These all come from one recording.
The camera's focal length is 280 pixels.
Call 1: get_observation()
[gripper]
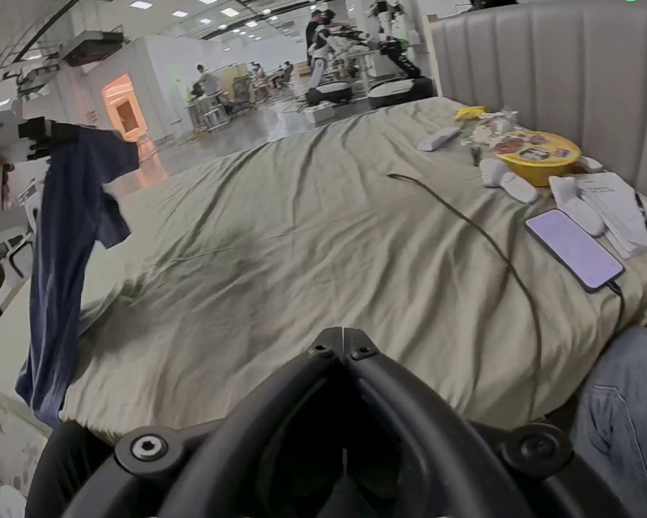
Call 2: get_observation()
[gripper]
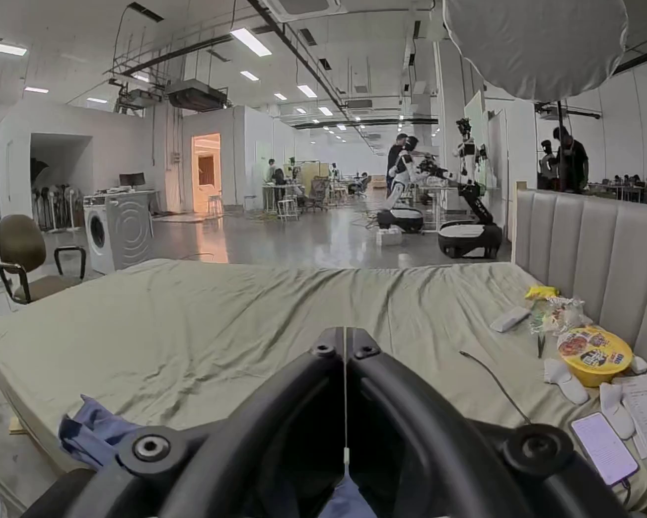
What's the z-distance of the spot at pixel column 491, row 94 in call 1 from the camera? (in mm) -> about 664 mm
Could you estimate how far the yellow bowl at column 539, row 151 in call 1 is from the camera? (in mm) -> about 401 mm
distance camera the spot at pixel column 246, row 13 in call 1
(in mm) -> about 5355 mm
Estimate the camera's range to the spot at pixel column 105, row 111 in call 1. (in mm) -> about 5294 mm
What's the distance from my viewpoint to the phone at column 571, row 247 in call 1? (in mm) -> about 289 mm
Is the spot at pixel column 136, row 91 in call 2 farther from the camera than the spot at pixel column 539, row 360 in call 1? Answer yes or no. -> yes
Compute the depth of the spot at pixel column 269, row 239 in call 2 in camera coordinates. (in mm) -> about 4475 mm
